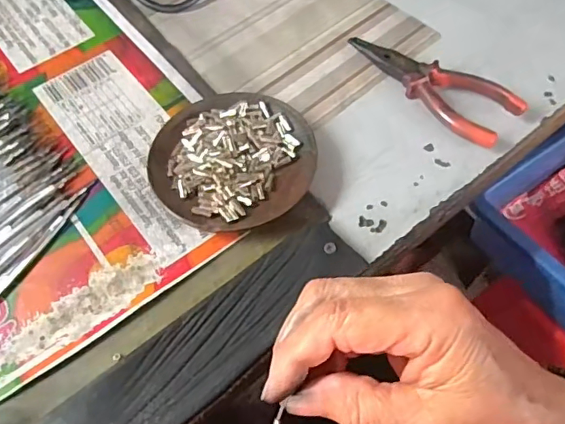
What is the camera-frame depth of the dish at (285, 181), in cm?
37.2
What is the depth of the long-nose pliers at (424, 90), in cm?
41.0
